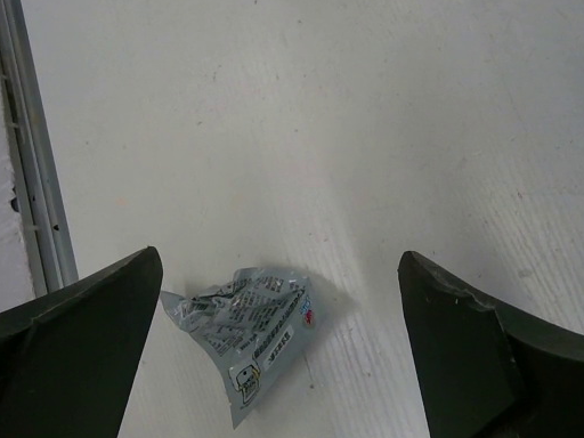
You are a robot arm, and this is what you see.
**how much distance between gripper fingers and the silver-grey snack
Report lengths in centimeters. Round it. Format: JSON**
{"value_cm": 12}

